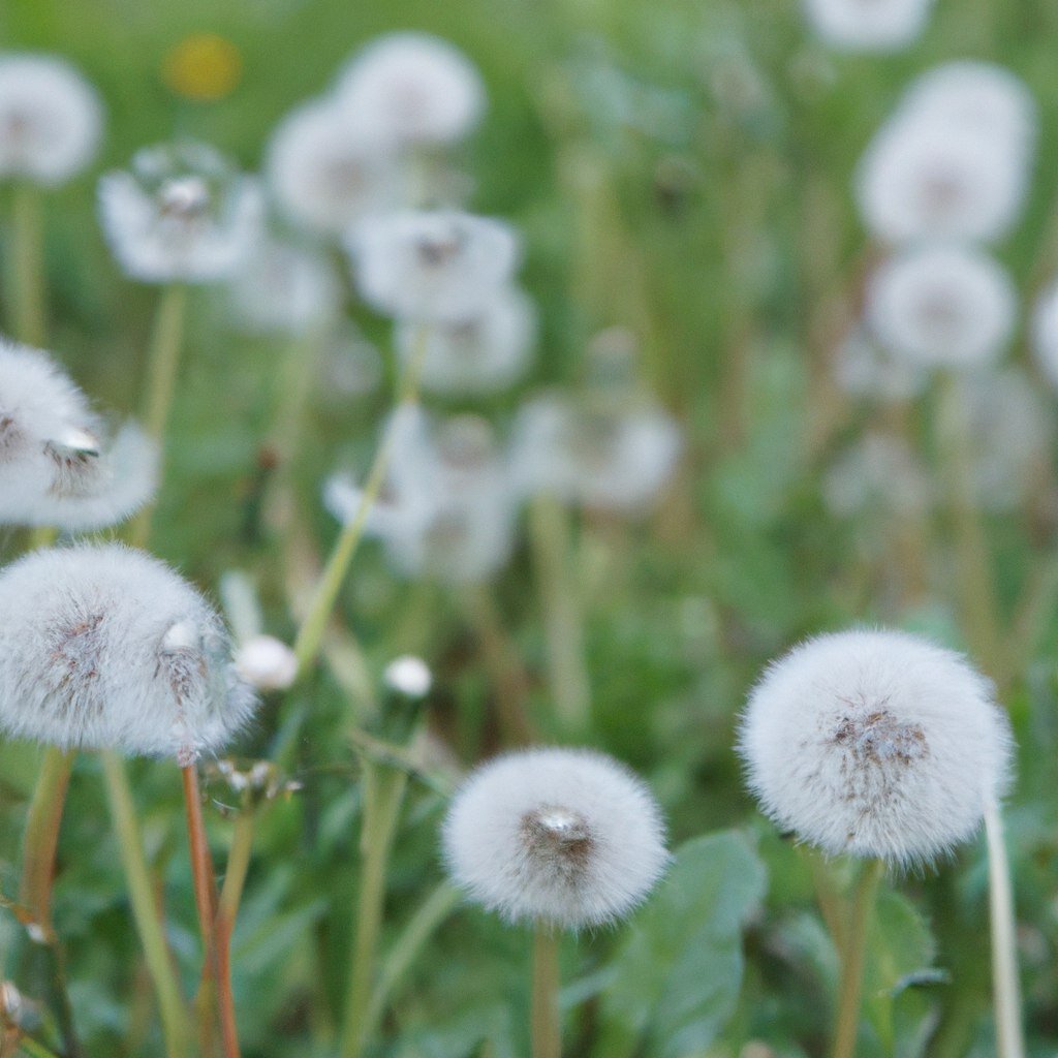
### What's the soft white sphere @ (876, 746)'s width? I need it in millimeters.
46 millimeters.

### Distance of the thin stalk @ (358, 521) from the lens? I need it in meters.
0.420 meters.

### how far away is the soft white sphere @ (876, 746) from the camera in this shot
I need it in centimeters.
33.6 centimeters.

